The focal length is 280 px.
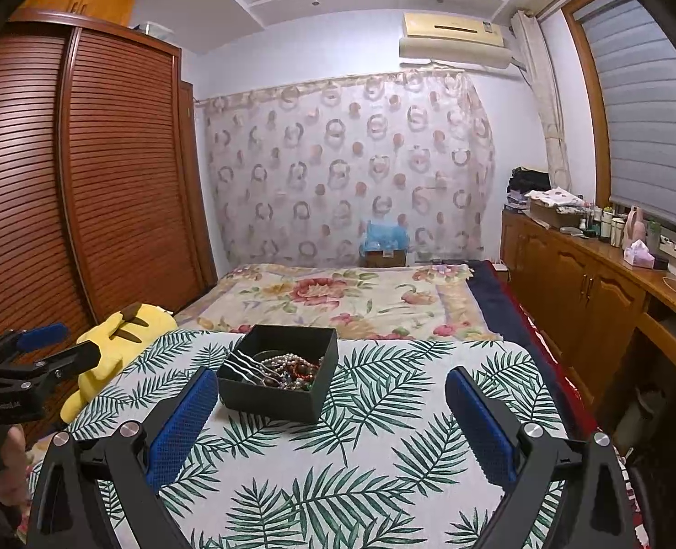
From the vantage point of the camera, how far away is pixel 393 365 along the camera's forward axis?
1.244 feet

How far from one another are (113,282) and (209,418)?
867mm

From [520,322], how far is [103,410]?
121.7 cm

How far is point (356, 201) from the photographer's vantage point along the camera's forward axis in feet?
6.958

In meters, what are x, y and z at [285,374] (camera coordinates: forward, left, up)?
(0.344, 0.068, -0.129)

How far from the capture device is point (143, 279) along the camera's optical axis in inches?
38.94

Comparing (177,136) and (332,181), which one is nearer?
(177,136)

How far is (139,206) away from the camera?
959mm

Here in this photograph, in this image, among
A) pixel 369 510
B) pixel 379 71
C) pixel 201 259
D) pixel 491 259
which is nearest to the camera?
pixel 369 510

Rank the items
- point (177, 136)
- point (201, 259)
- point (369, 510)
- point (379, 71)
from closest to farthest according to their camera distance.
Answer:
point (369, 510) → point (177, 136) → point (201, 259) → point (379, 71)

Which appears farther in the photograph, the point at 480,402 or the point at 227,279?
the point at 227,279

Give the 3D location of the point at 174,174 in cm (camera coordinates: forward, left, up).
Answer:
(117.8, 81.0, 51.5)

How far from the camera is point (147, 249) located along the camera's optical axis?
101.1 centimetres

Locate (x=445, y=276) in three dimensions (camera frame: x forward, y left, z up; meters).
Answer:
(1.351, -0.542, -0.004)

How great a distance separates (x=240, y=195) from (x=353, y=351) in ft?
6.888

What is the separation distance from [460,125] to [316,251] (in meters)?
1.539

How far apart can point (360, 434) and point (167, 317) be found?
74.4 centimetres

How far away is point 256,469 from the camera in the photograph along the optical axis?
0.233 metres

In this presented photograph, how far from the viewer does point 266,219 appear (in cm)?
223.1

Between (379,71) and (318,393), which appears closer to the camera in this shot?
(318,393)

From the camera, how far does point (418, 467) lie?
223mm

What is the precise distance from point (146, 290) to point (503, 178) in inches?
96.08

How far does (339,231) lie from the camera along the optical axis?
86.91 inches
